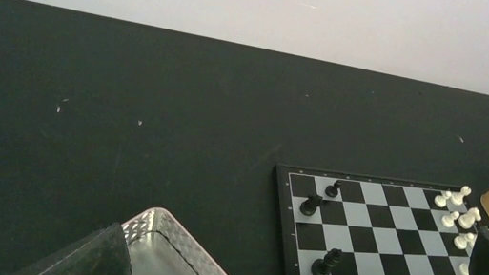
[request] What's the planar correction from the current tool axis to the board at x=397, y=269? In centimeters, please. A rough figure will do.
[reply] 10 centimeters right, 25 centimeters down
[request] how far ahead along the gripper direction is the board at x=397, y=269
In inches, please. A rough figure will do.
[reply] approximately 9 inches
